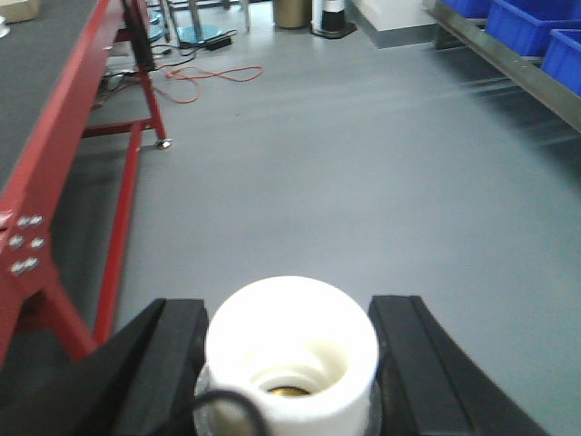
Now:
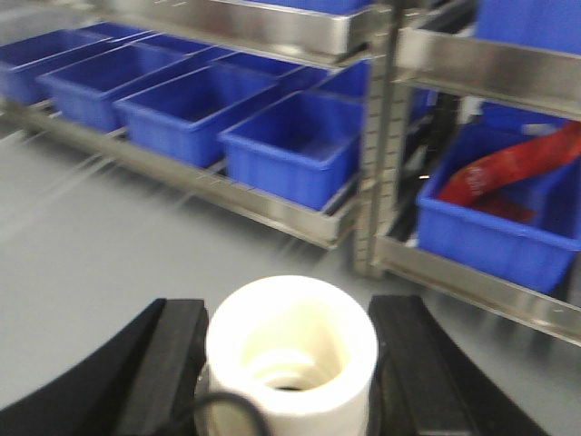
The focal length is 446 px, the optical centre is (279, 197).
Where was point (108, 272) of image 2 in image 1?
[226, 198]
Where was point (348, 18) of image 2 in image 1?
out of view
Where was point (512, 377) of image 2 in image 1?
out of view
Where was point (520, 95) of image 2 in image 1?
out of view
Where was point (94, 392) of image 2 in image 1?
on the gripper
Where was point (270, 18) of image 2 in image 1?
out of view
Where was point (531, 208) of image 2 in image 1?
out of view
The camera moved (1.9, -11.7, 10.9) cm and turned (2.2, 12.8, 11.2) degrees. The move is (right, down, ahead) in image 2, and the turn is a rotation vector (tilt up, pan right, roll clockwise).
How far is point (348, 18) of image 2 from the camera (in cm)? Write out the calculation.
Same point in image 1: out of view, so can't triangulate
Estimated depth ~ 89.9 cm
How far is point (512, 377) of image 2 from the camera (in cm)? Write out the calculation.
Same point in image 1: out of view, so can't triangulate
Estimated depth ~ 130.1 cm
